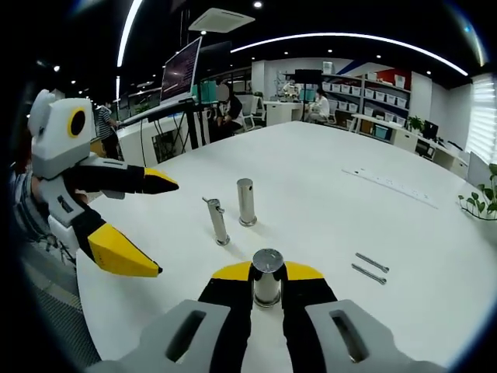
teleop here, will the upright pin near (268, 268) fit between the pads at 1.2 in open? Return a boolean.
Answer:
True
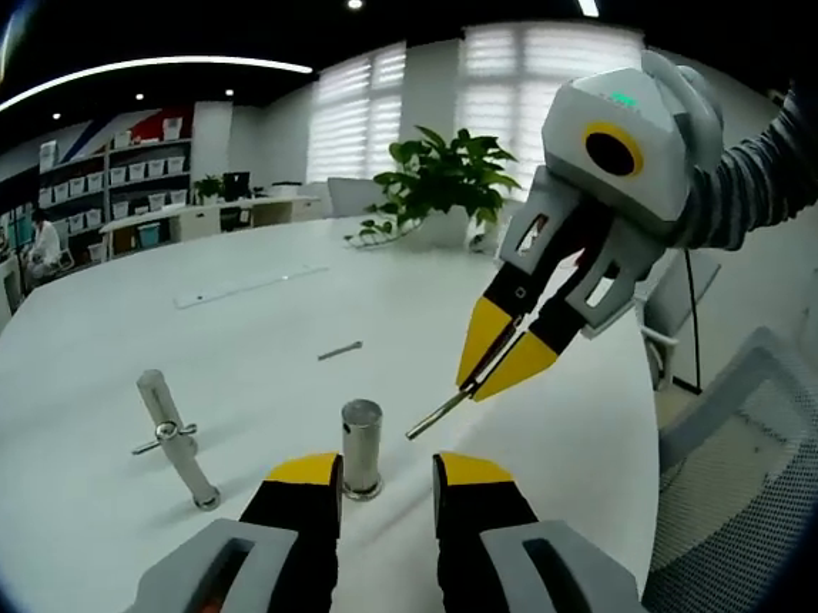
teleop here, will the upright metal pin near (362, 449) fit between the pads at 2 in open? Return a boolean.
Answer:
True
